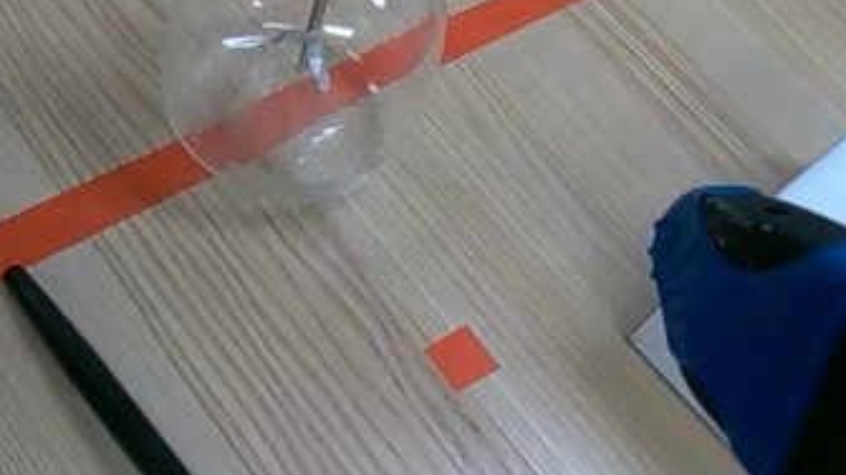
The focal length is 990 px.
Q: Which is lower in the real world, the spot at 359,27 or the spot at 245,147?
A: spot at 245,147
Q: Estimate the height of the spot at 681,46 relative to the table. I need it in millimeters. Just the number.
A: 0
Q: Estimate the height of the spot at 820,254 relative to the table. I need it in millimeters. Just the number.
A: 240
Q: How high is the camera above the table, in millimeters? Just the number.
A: 306
